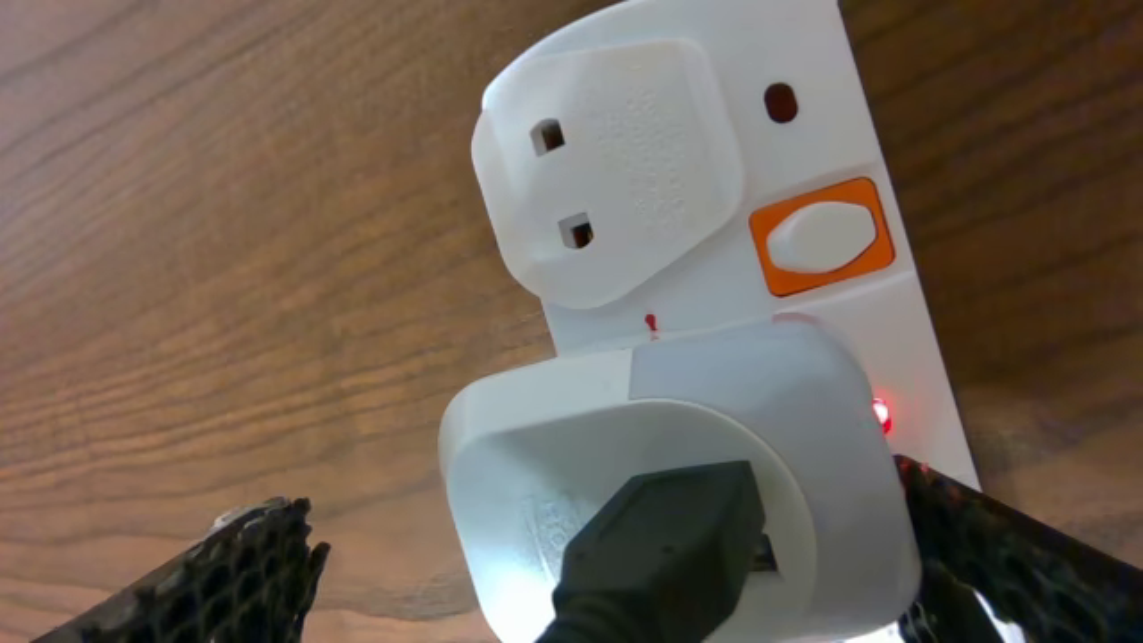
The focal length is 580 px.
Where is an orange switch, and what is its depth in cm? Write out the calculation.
Position in the image: (820, 236)
Edges: (759, 255), (883, 219)
Size in the image = sqrt((883 - 759)^2 + (255 - 219)^2) = 129 px
Real size: about 2.1 cm
Distance from the camera = focal length * real size / size in the image = 580 * 2.1 / 129 = 9.4 cm
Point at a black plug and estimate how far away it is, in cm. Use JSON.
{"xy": [670, 534], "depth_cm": 5.5}
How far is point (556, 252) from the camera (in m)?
0.109
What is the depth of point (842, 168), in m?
0.095
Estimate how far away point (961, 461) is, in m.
0.098
